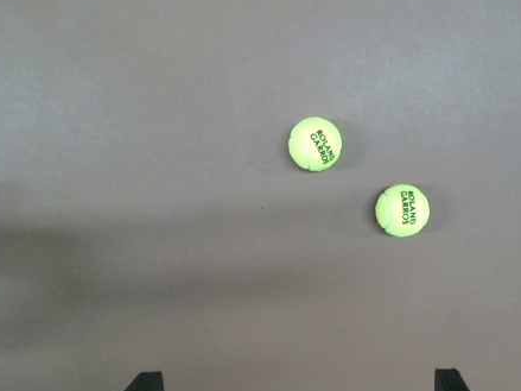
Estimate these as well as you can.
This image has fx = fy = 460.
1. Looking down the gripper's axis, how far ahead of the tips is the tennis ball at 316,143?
420 mm
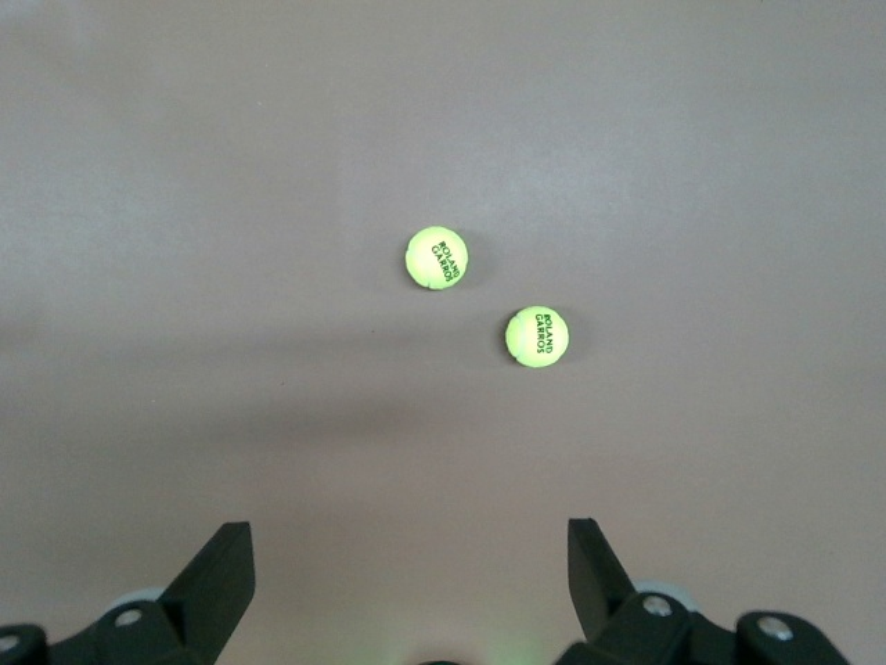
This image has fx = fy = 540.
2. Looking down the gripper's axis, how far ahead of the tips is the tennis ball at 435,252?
420 mm
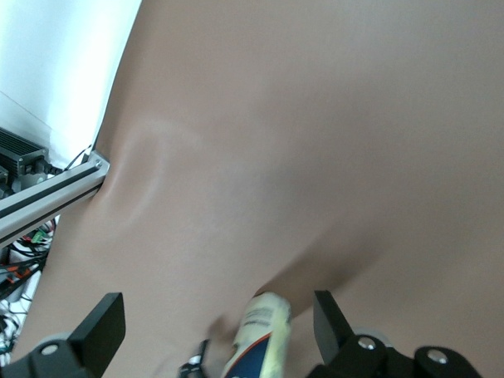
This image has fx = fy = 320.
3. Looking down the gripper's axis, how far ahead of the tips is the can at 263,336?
250 mm
